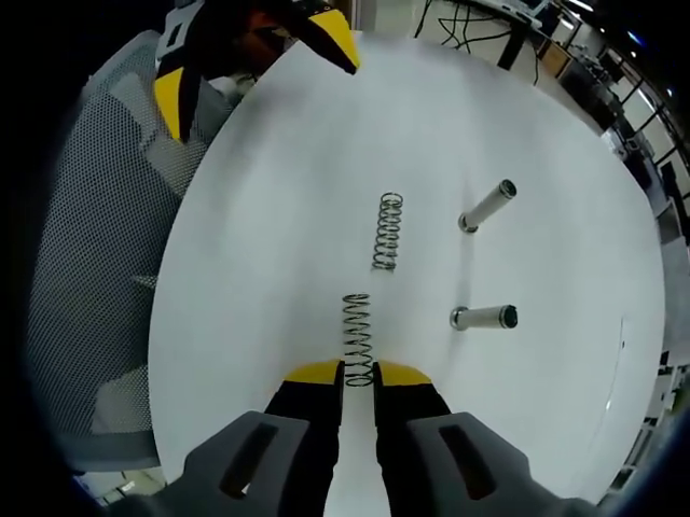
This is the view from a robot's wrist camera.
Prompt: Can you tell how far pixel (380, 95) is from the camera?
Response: Approximately 198mm

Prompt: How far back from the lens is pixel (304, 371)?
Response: Approximately 94mm

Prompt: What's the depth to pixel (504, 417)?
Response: Approximately 125mm

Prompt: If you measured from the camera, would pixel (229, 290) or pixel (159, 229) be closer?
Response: Pixel (229, 290)

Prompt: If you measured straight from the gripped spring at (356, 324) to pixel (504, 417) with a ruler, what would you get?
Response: Approximately 152mm

